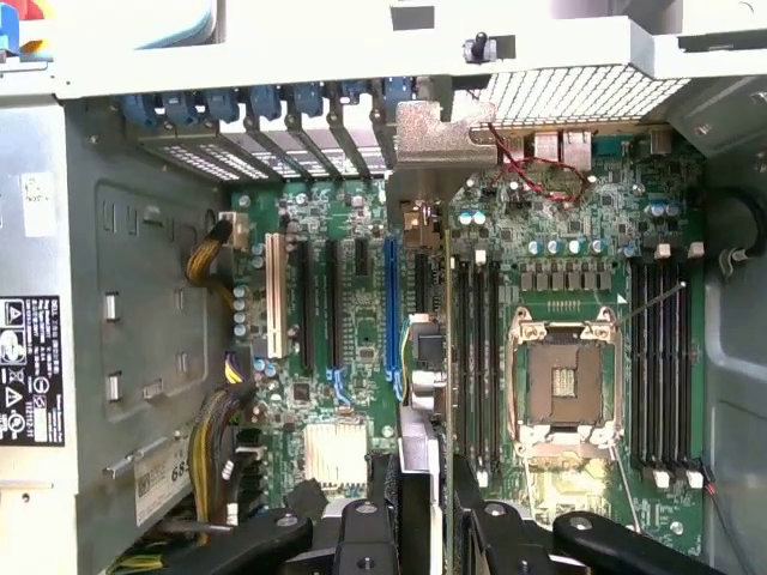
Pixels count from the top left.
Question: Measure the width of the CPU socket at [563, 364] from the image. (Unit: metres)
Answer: roughly 0.075 metres

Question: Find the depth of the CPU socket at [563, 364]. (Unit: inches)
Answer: It's 12.5 inches away.

